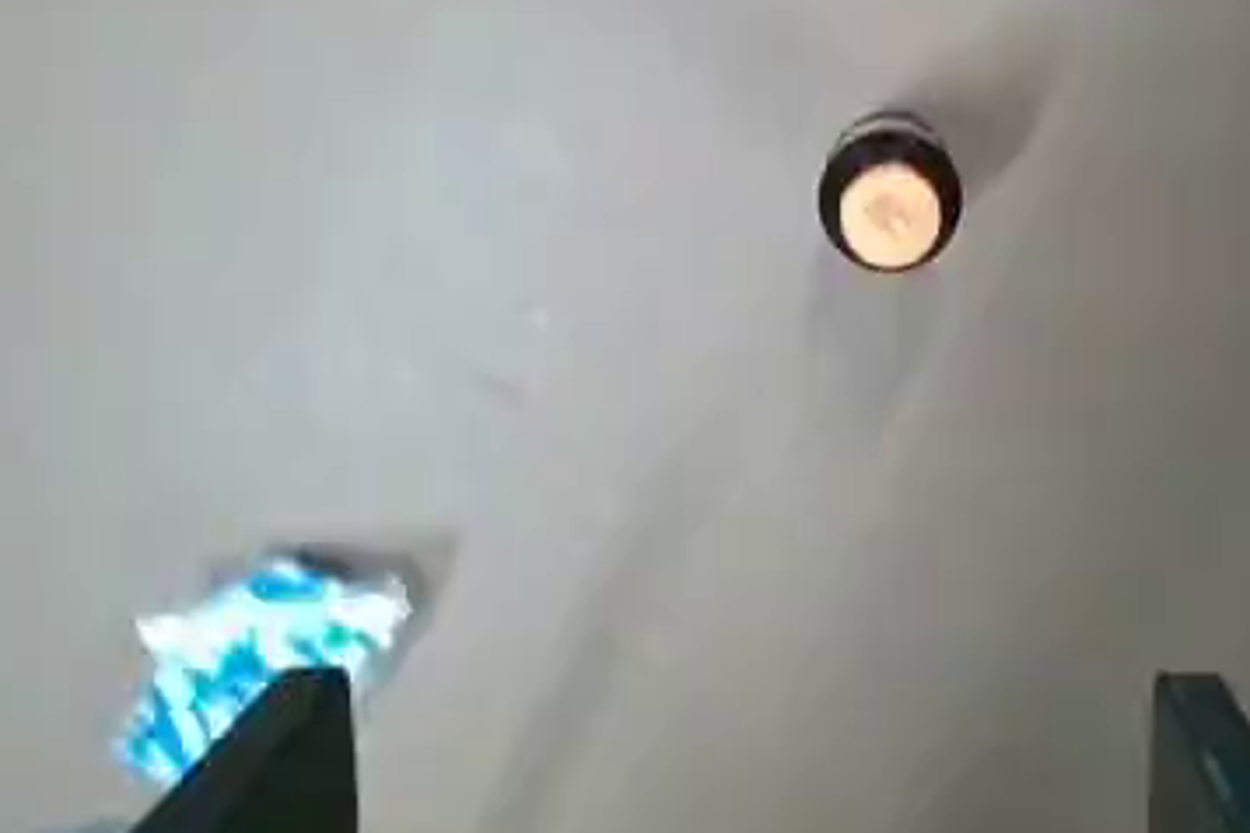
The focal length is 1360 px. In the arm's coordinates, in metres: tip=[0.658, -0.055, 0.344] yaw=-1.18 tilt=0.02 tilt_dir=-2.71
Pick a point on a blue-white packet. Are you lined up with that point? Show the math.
Blue-white packet: at (292, 610)
Spot straight below the gripper: (825, 253)
Offset right in the picture: about -0.203 m
Offset up in the picture: about -0.135 m
Picture right, in the arm's axes = (cos(yaw), sin(yaw)) = (cos(-1.18), sin(-1.18)) = (0.381, -0.925)
Picture up, in the arm's axes = (-sin(yaw), cos(yaw)) = (0.925, 0.381)
Move = offset right * picture right + offset up * picture up = -0.203 * (0.381, -0.925) + (-0.135) * (0.925, 0.381) = (-0.202, 0.136) m
Target = tip + move = (0.658, -0.055) + (-0.202, 0.136) = (0.456, 0.081) m
Length of the move = sqrt((-0.202)^2 + 0.136^2) = 0.244 m
Lined up (within 0.02 m)? 0.244 >= 0.02, so no
